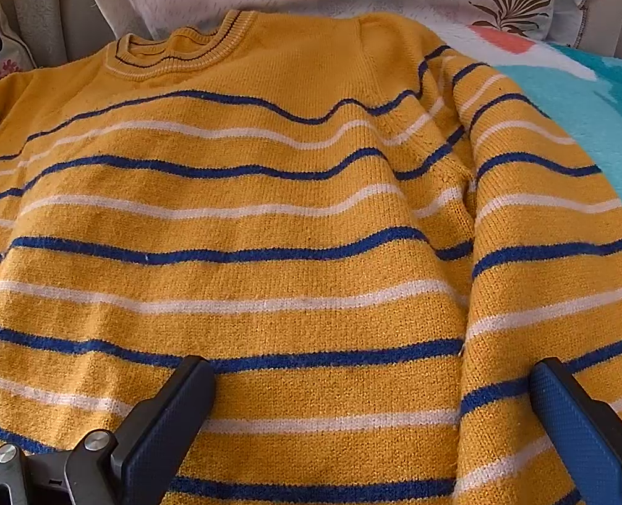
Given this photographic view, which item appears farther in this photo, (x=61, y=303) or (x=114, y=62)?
(x=114, y=62)

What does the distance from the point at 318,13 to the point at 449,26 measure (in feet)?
0.349

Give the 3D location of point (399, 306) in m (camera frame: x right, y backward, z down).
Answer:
(0.028, -0.119, 0.017)

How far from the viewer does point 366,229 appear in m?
0.138

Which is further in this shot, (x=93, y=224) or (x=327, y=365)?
(x=93, y=224)

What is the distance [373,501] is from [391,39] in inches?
9.63

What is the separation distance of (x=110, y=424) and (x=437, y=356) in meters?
0.106

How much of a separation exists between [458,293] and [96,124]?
191 millimetres

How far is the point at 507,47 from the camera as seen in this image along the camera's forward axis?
0.772 ft

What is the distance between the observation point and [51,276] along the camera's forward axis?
0.134 meters

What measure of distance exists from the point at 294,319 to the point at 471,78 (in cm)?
15.9

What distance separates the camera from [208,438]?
10.4cm

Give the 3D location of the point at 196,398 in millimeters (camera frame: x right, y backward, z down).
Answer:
(-34, -100, 41)

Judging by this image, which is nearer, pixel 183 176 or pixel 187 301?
pixel 187 301

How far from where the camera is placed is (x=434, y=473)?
8.8 centimetres

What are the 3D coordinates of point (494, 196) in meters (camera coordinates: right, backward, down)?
(0.065, -0.123, -0.020)

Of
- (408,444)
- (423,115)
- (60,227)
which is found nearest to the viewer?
(408,444)

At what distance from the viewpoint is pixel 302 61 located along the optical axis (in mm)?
210

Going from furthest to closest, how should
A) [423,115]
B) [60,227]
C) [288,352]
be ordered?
[423,115], [60,227], [288,352]

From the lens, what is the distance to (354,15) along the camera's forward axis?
0.261 m

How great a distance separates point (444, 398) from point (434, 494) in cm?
2.9

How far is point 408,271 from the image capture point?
0.406 ft

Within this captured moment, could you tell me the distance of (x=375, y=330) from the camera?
11.8 cm
